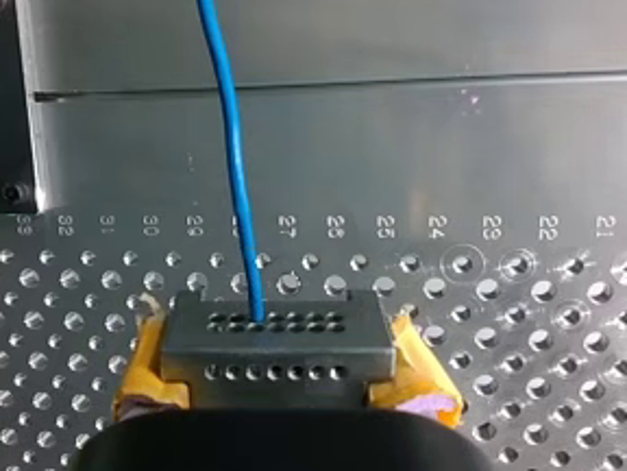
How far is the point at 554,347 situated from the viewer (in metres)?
0.27

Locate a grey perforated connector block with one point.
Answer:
[279, 339]

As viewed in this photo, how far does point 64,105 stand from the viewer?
273 mm

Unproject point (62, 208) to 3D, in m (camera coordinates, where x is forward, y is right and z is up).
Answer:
(0.282, -0.111, 0.012)

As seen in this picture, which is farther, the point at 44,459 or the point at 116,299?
the point at 44,459

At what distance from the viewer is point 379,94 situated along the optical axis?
0.836ft

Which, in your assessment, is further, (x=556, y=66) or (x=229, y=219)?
(x=229, y=219)

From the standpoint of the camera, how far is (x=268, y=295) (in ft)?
0.91

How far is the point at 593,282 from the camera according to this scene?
0.848ft

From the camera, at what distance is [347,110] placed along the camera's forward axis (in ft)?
0.84

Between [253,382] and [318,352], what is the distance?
1.4cm

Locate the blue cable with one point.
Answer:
(234, 142)

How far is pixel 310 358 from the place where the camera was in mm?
121

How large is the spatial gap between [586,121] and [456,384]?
113mm

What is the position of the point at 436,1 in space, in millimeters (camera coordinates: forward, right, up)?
(246, 45, 85)

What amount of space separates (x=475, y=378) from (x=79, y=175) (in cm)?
18.7

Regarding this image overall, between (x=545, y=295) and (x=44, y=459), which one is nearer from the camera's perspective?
(x=545, y=295)

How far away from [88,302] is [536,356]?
0.19 metres

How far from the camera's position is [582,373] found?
26.6 centimetres
